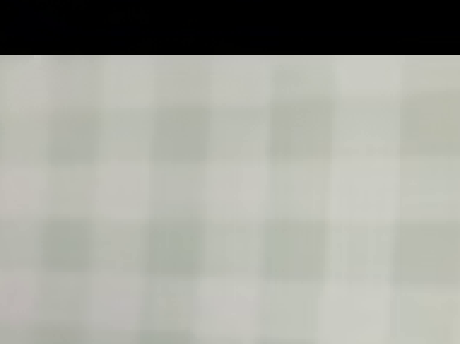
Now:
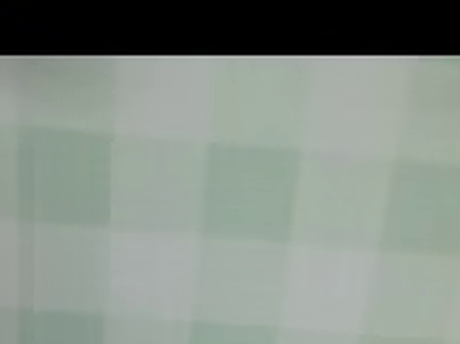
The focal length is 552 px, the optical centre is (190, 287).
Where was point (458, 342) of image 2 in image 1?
out of view
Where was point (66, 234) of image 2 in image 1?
[157, 270]
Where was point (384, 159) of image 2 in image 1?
[375, 206]
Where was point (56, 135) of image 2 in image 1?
[151, 206]
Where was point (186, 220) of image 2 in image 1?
[236, 256]
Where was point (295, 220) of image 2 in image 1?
[313, 253]
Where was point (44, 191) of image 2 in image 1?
[144, 242]
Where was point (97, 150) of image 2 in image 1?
[176, 213]
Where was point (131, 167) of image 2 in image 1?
[197, 223]
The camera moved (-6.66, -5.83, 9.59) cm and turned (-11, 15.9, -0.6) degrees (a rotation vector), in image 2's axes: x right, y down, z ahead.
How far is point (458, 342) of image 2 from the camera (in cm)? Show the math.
In image 1: out of view, so can't triangulate
Estimated depth ≈ 27.2 cm
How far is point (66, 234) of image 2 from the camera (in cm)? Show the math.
In image 1: (157, 270)
Lens distortion: small
With the camera's turn undone = (157, 270) rotated by (11, -15.9, 0.6) degrees = (-6, 156)
Parallax in y = 156 - 234 = -78 px
Pixels from centre = 156 - 287 = -131 px
Depth = (focal length * move down - pixels from centre * move ahead) / parallax = (552 * (-5.83) - (-131) * 9.59) / (-78) = (-3218.16 - (-1256.29)) / (-78) = -1961.87 / (-78) = 25.2 cm
